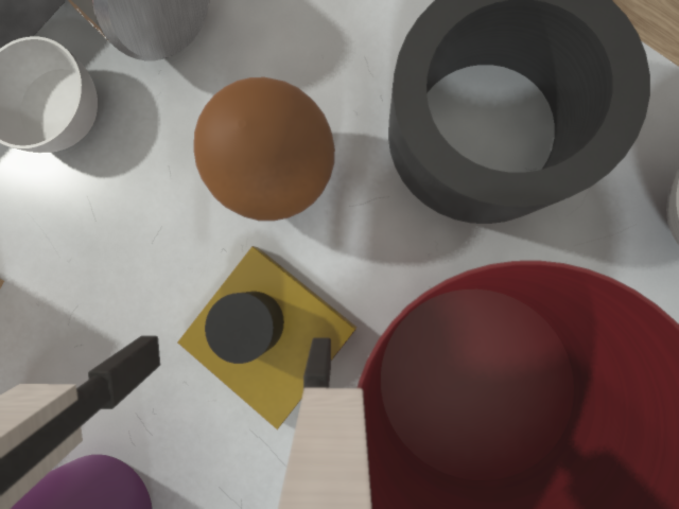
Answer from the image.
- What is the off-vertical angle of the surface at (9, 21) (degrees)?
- 0°
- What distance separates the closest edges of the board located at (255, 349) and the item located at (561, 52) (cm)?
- 7.7 centimeters
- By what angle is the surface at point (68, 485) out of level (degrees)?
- 88°
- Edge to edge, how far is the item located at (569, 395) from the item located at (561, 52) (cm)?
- 2.7 centimeters
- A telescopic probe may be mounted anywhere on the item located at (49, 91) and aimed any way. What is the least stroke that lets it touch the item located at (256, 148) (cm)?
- 8.1 centimeters
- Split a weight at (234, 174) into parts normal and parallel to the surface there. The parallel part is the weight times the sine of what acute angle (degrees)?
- 36°
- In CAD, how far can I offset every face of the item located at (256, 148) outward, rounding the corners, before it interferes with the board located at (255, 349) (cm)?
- 1.8 centimeters
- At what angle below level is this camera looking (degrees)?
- 84°
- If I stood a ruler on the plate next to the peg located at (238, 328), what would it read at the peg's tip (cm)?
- 2.2 centimeters
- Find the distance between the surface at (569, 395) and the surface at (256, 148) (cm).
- 19.1 centimeters
